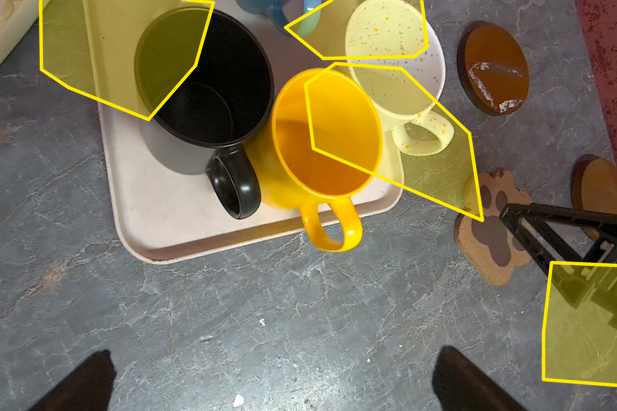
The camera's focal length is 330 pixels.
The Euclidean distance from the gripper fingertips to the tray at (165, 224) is 0.19 m.
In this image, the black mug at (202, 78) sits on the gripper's left.
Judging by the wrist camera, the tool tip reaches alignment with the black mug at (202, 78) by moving up.
